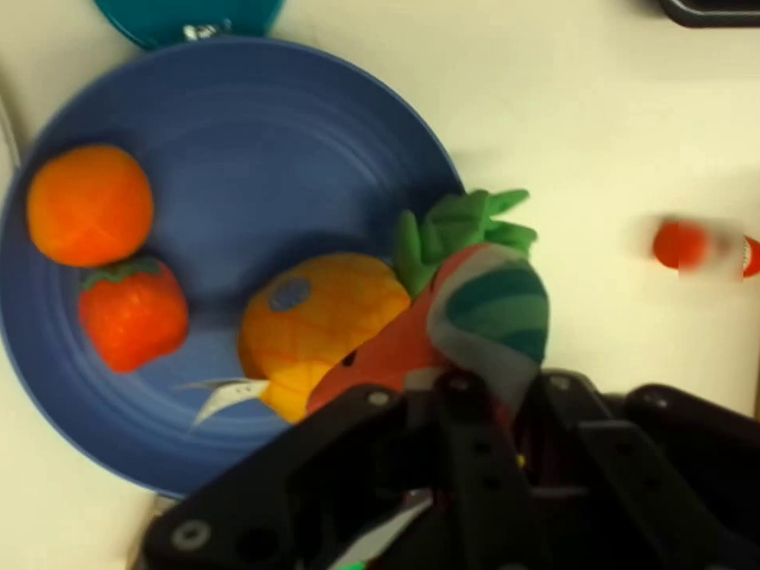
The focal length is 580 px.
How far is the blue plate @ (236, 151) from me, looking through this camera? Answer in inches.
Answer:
About 12.3 inches.
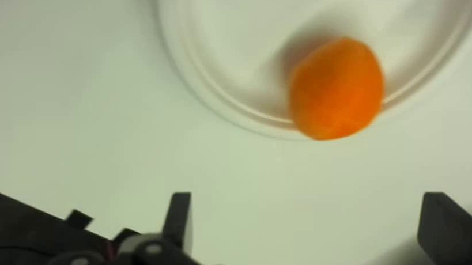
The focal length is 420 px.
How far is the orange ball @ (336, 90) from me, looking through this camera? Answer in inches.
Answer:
About 8.7 inches.
